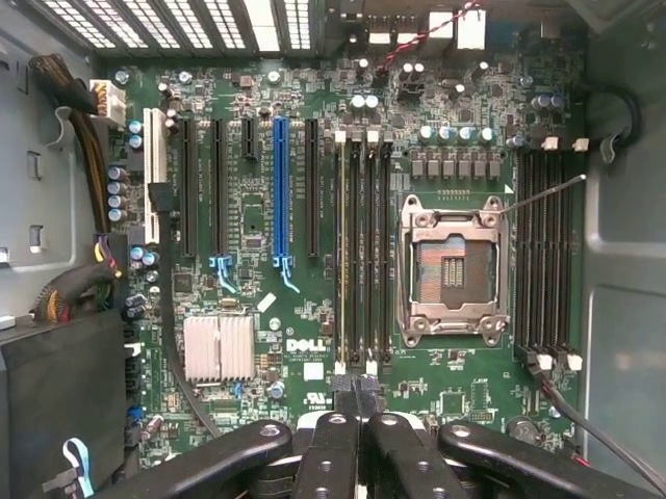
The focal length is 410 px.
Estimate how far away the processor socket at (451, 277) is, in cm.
27.7
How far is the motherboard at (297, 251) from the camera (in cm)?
27.6
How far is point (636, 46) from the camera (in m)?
0.234
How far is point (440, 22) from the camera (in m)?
0.244
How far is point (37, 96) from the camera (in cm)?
21.5
